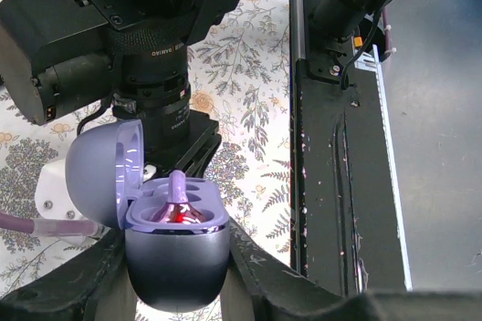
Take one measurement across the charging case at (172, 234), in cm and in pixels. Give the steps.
True size ≈ 5.4 cm
Edges: (97, 127), (215, 296)
Size in the image = √((215 - 97)² + (296 - 127)²) = 206 px
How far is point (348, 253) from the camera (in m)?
0.438
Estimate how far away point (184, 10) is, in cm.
21.0
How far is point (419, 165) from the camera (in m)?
0.510
